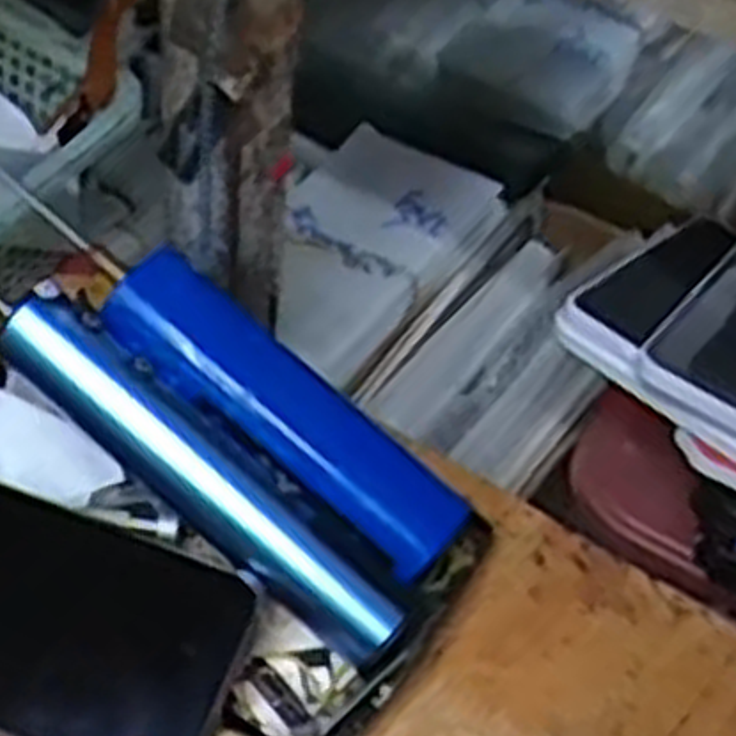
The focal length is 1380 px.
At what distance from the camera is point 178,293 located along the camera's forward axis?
0.44 m

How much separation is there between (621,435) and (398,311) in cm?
12.4

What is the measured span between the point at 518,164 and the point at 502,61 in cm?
6.1

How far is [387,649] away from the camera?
1.374ft

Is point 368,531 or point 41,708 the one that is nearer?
point 41,708

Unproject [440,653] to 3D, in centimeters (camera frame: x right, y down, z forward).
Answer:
(2.3, 9.1, 43.8)

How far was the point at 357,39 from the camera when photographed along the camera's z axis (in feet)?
2.52

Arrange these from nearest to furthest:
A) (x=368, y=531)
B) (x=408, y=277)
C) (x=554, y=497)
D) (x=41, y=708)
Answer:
(x=41, y=708) → (x=368, y=531) → (x=554, y=497) → (x=408, y=277)

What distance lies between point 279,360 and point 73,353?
6.5cm

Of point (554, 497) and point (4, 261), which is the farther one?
point (554, 497)

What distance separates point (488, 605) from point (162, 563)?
0.361 feet

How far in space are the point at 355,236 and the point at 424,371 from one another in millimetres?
74

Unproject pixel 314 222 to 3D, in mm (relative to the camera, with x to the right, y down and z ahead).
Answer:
(-25, -68, 654)

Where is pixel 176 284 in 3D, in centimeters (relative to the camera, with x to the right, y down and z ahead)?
(-6.1, -2.6, 43.7)

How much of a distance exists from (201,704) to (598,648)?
5.22 inches

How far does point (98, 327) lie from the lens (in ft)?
1.39

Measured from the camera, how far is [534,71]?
70.4 cm

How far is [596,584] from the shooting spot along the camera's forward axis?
462mm

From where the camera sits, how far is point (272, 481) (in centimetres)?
42.6

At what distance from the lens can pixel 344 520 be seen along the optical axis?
428mm

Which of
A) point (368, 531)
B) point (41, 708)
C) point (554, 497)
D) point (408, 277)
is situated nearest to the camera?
point (41, 708)

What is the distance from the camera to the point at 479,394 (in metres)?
0.63

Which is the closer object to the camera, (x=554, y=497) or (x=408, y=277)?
(x=554, y=497)
